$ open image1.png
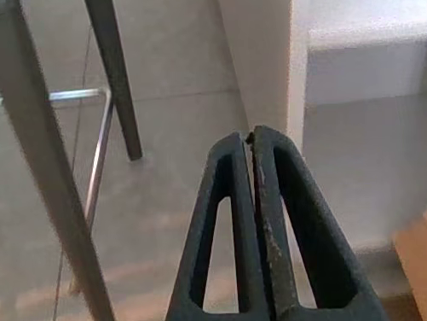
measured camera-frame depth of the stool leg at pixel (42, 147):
57cm
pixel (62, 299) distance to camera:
87cm
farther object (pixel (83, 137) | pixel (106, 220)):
pixel (83, 137)
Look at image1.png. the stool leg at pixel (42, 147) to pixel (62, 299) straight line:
39cm
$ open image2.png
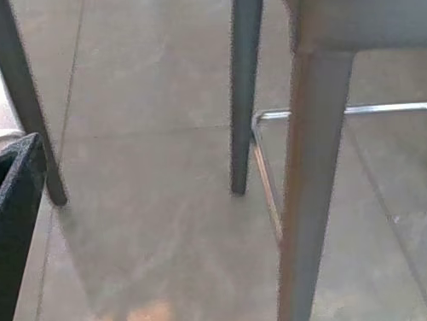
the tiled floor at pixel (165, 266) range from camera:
90cm
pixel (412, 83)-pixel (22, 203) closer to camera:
pixel (22, 203)
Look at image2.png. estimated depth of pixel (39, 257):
92cm
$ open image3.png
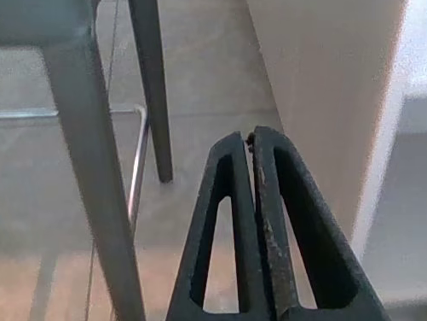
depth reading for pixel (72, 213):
100cm
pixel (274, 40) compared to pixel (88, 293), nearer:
pixel (88, 293)
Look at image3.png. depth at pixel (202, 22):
151cm
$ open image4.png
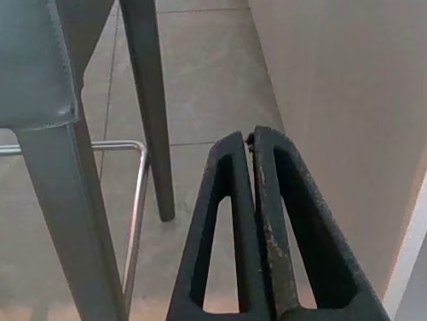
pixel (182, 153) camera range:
112cm
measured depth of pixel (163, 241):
94cm
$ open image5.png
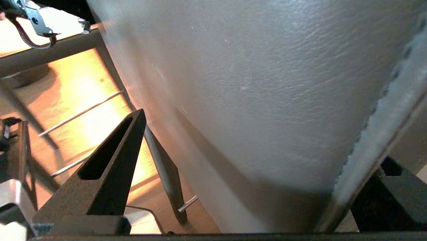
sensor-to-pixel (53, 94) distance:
141cm
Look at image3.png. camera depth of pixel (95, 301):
86cm
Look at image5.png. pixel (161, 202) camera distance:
81cm
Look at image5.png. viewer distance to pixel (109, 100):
129cm
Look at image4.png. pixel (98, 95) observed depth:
127cm
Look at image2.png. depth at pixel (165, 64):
135cm
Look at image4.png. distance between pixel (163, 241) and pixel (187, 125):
32cm
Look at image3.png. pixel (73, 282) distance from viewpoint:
88cm
